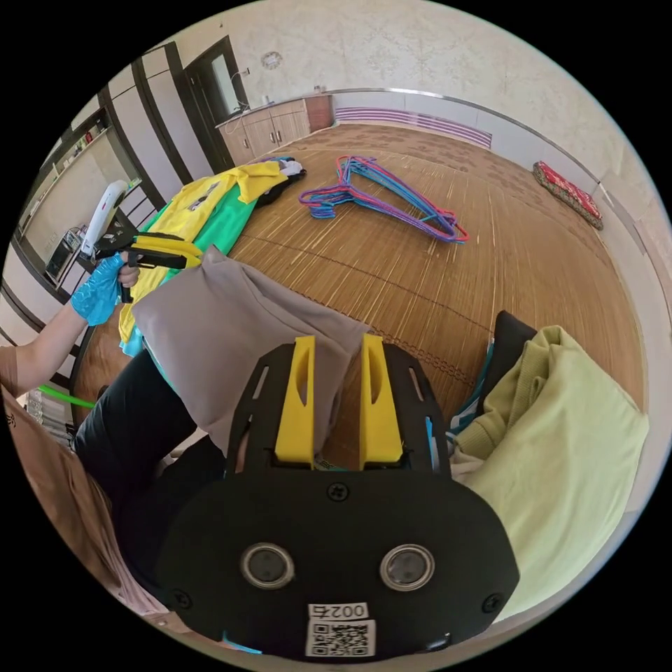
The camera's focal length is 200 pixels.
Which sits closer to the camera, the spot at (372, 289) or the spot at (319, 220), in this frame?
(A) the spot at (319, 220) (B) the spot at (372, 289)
B
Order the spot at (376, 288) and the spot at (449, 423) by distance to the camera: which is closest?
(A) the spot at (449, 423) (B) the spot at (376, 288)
A
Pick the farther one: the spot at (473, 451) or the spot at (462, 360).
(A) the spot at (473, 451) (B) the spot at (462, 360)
B
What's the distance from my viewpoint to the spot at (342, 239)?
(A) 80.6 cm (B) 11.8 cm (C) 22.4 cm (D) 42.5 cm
D
